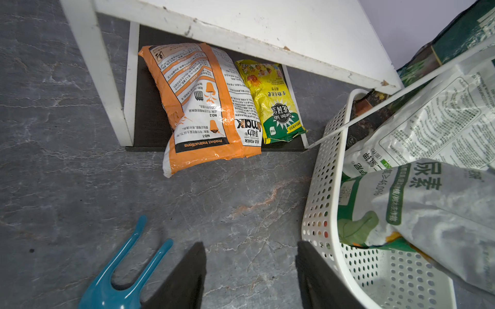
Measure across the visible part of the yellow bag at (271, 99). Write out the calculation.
Actual size ~ 13.6 cm
Edge pixels: (258, 62), (286, 141)
Apparent size = sqrt((286 - 258)**2 + (141 - 62)**2) = 84 px
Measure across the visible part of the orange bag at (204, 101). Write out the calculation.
Actual size ~ 11.1 cm
Edge pixels: (165, 110), (249, 92)
Apparent size = sqrt((249 - 165)**2 + (110 - 92)**2) = 86 px
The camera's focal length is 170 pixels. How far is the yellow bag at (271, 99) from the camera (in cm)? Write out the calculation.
Depth = focal length * actual size / apparent size = 170 * 13.6 / 84 = 27.5 cm
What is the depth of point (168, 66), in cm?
21.7
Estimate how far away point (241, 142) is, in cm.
21.2
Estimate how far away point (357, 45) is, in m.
0.185
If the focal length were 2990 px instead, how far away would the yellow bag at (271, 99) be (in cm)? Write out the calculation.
Depth = focal length * actual size / apparent size = 2990 * 13.6 / 84 = 484.1 cm
